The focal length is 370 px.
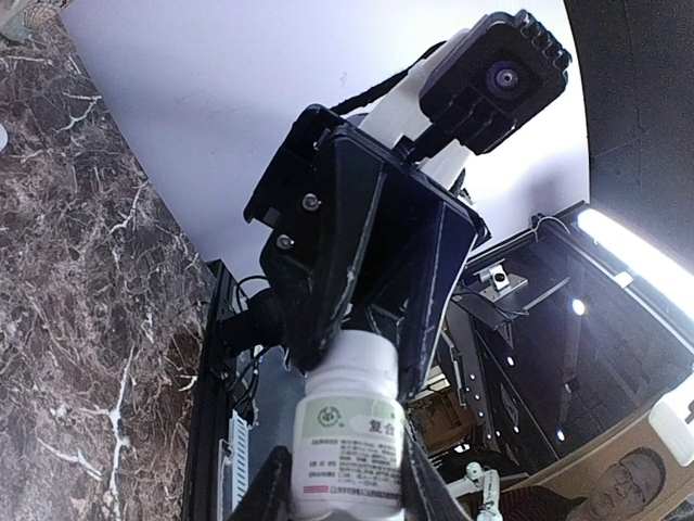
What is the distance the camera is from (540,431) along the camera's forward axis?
4573mm

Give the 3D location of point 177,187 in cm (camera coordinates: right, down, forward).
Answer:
(-31.7, -14.8, 67.9)

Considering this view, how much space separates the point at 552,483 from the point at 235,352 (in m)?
2.37

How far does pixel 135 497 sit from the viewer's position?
262 mm

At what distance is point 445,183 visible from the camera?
171mm

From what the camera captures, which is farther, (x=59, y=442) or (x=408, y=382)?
(x=59, y=442)

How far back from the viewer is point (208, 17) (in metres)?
0.54

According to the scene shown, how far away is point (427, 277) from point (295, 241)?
5.4 cm

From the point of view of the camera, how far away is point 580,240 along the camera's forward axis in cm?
70.3

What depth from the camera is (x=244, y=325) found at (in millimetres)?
583

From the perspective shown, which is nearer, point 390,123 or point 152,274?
point 390,123

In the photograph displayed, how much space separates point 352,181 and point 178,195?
2.168ft

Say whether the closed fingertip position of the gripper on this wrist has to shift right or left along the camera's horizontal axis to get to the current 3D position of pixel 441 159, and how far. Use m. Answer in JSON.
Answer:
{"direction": "right", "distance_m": 0.046}

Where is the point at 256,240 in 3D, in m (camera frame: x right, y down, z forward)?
(-0.173, -0.046, 0.780)

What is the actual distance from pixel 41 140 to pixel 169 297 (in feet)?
0.94

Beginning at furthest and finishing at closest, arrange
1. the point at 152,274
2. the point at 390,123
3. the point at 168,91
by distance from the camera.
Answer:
the point at 168,91 > the point at 152,274 > the point at 390,123

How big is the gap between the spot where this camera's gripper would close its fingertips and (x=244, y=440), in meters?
0.49

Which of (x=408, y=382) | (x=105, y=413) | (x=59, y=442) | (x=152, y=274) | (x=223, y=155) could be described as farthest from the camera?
(x=223, y=155)

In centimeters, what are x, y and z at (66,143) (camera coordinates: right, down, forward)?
(-35.1, -15.3, 37.6)

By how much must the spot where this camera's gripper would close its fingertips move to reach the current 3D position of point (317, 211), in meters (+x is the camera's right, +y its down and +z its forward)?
(-0.010, -0.073, 0.048)

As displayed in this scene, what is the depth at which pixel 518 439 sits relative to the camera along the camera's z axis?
4.82 m

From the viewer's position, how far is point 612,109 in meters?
2.28

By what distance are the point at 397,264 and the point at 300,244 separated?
1.69 inches

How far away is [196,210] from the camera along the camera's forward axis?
71.2 cm

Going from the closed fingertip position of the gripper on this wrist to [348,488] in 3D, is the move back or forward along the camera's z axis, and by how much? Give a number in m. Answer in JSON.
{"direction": "back", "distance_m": 0.024}

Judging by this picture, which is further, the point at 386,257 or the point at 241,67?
the point at 241,67

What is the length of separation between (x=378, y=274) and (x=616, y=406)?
14.327 feet
